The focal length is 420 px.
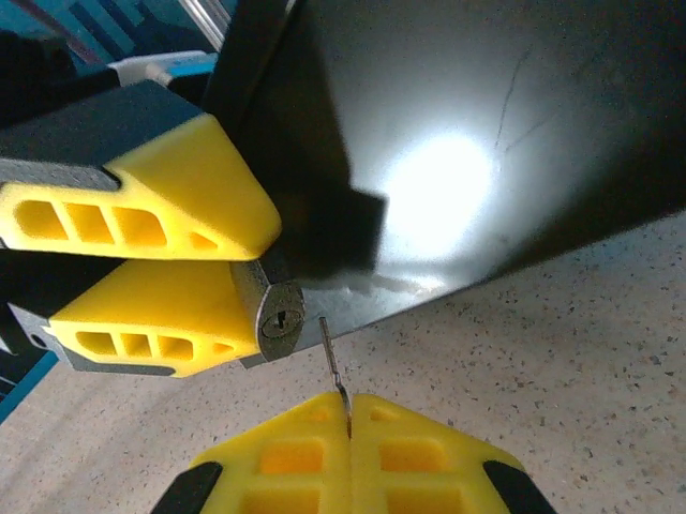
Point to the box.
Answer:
(481, 161)

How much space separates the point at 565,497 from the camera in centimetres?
17.2

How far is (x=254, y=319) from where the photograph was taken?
10.6cm

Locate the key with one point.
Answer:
(331, 356)

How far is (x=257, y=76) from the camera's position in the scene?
0.105 metres

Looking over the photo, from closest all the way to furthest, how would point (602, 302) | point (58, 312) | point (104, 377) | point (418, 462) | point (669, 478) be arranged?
point (418, 462), point (58, 312), point (669, 478), point (602, 302), point (104, 377)

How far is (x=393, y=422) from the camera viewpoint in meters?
0.076

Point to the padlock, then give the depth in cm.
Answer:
(278,320), 10.8 cm

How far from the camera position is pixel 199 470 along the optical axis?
0.061 m

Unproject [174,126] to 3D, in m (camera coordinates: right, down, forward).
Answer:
(-0.042, -0.033, 0.103)

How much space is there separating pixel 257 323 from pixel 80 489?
365mm

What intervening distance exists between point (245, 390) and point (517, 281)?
0.211 meters

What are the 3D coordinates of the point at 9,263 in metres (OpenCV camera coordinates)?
(-0.094, 0.001, 0.116)

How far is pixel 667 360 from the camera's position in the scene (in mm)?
184

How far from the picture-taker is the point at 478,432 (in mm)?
208

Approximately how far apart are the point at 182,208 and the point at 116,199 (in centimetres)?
1.5

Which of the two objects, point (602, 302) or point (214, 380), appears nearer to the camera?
point (602, 302)

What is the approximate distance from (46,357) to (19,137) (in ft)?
2.227

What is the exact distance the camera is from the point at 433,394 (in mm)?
235

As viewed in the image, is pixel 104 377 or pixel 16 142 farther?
pixel 104 377
